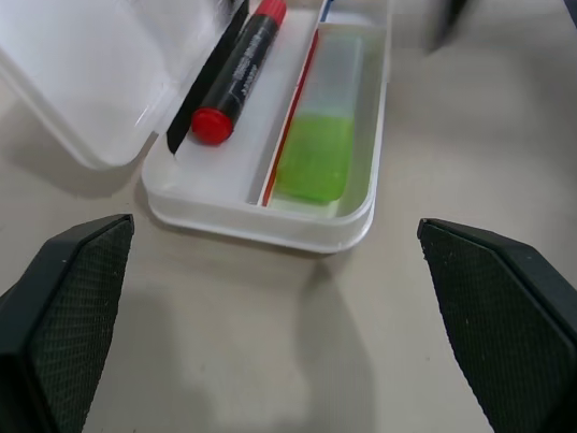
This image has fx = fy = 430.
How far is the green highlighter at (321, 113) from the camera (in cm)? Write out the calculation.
Real size ≈ 2.5 cm
Endpoints: (296, 108), (354, 120)
Size in the image = √((354 − 296)² + (120 − 108)²) = 59 px
Distance = focal length × real size ÷ size in the image = 430 × 2.5 ÷ 59 = 18.2 cm
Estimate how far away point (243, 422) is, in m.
0.121
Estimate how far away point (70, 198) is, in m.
0.184
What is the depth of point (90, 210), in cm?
18.0
